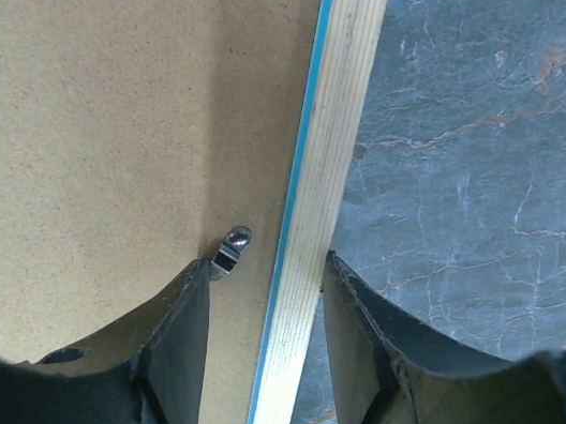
From the camera's point of view, which is nearer: pixel 503,302 or the clip seen at 233,246?
Options: the clip seen at 233,246 | pixel 503,302
the clip seen at 233,246
Pixel 189,168: less than 20 cm from camera?
Options: No | Yes
Yes
How far off is pixel 294,119 from whoever took this picture?
Options: 30.7 cm | 66.6 cm | 14.2 cm | 144.4 cm
14.2 cm
Distance, pixel 322,407 to the clip seen at 233,246?
Options: 6.8 cm | 9.7 cm
9.7 cm
